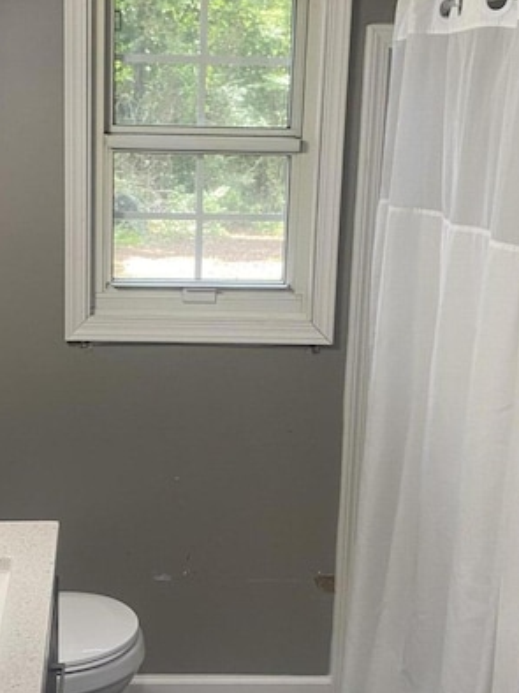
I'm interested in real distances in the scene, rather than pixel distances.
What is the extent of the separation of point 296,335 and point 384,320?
16.6 inches

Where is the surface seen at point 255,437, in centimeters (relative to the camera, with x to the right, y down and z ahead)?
(-1, 24, 304)

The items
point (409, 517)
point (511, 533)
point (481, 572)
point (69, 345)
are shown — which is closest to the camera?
point (511, 533)

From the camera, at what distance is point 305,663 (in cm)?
321

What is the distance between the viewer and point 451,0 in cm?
235

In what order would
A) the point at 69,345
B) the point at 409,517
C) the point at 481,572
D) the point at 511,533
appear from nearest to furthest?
the point at 511,533, the point at 481,572, the point at 409,517, the point at 69,345

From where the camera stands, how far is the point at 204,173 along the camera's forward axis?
9.81ft

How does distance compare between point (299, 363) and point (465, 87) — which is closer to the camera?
point (465, 87)

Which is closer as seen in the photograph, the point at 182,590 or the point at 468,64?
the point at 468,64

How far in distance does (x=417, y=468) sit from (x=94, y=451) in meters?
0.96

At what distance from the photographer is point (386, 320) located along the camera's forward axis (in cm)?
260

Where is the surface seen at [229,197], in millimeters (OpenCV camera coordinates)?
(-81, -396, 3015)

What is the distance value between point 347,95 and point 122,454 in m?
1.10

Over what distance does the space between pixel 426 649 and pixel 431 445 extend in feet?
1.38

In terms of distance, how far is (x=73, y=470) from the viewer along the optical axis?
299 centimetres

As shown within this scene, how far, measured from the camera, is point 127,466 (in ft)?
9.89

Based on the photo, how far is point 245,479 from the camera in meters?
3.06

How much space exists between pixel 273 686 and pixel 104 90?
170 centimetres

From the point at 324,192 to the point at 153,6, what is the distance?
0.65 m

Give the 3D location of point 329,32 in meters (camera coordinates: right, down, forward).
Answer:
(0.17, -0.79, 2.85)

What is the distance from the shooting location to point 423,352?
2439 mm

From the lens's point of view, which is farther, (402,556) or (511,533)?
(402,556)

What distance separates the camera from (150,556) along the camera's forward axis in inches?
121
